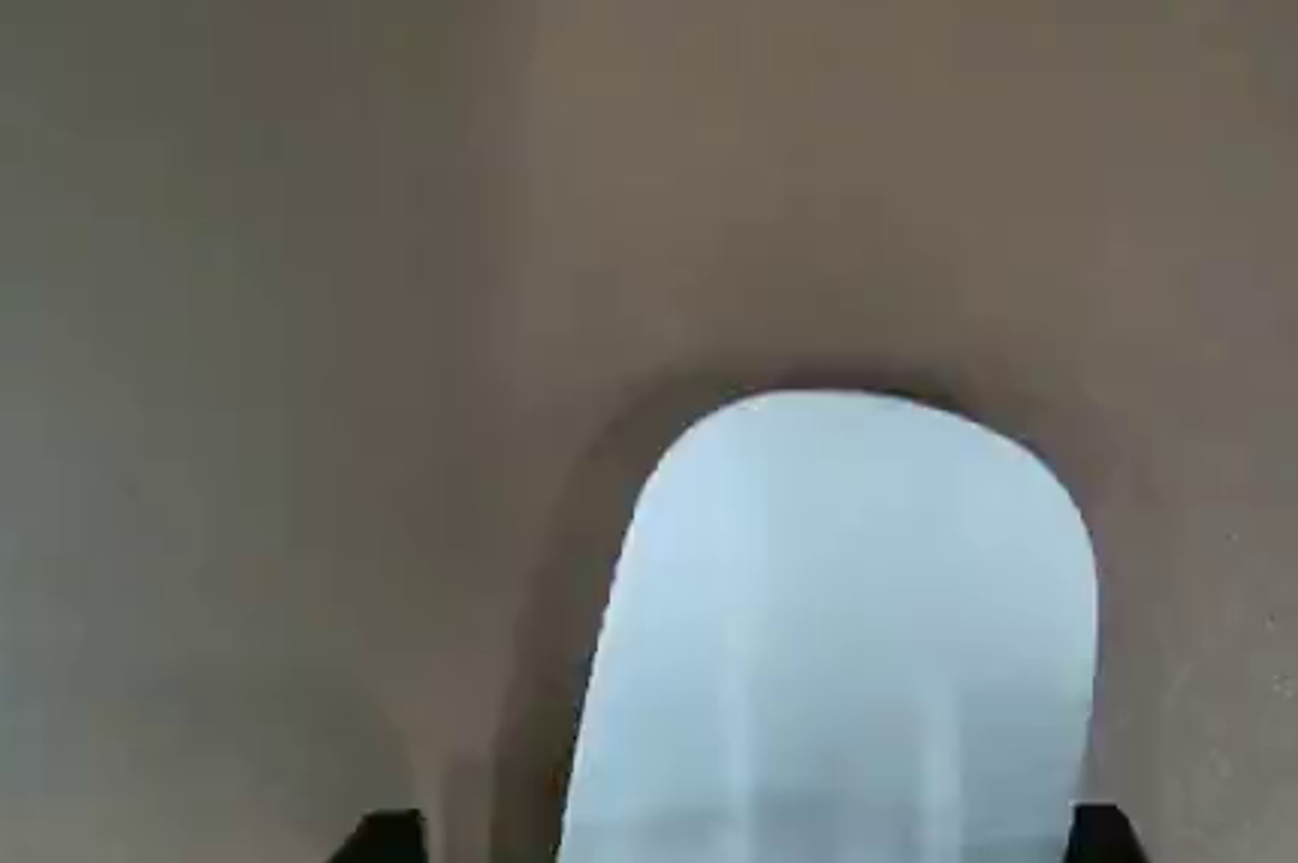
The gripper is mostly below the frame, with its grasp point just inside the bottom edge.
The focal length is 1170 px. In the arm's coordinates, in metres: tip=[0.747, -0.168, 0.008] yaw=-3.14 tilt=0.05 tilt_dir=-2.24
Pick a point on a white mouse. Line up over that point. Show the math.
White mouse: at (837, 713)
Spot straight below the gripper: (754, 824)
Error right in the image ≈ 0.010 m
Error up in the image ≈ 0.023 m
Image right, in the arm's axes = (cos(yaw), sin(yaw)) = (cos(-3.14), sin(-3.14)) = (-1.000, -0.002)
Image up, in the arm's axes = (-sin(yaw), cos(yaw)) = (0.002, -1.000)
Move = error right · image right + error up · image up = 0.010 · (-1.000, -0.002) + 0.023 · (0.002, -1.000) = (-0.010, -0.023) m
Target = tip + move = (0.747, -0.168) + (-0.010, -0.023) = (0.737, -0.191) m
Length of the move = √((-0.010)² + (-0.023)²) = 0.025 m
Lined up before the move (within 0.02 m)? 0.025 ≥ 0.02, so no
